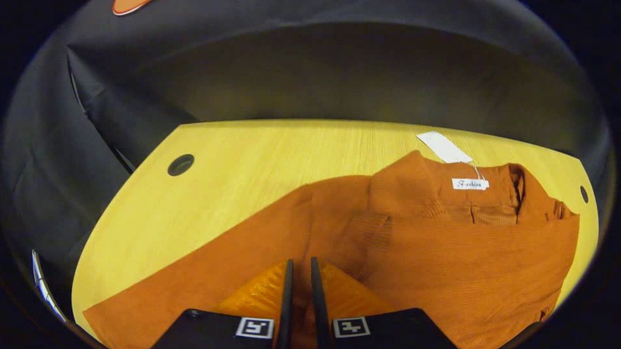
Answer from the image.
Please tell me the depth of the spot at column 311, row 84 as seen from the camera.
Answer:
Around 27.4 cm.
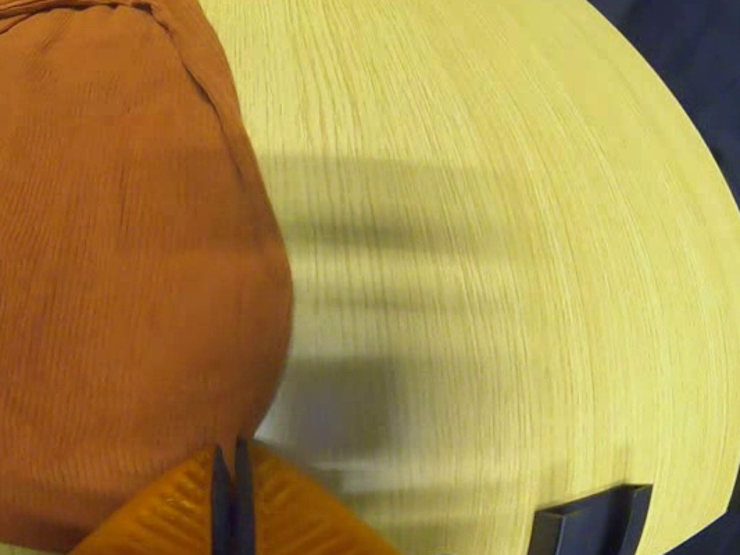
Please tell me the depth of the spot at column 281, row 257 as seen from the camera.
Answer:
Around 16.4 cm.
